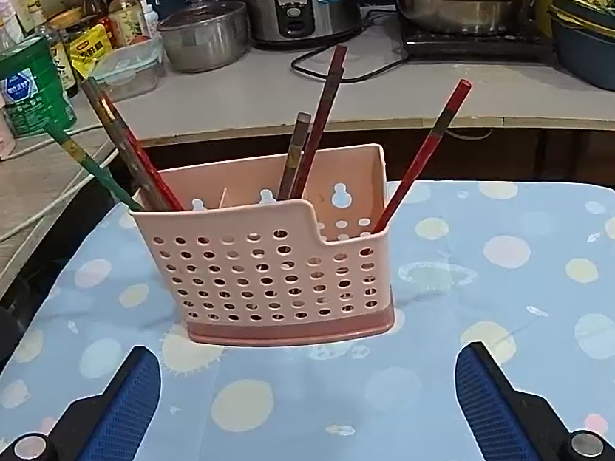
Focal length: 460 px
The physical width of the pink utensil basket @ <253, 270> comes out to 176 mm.
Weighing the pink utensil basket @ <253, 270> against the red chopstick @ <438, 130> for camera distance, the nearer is the red chopstick.
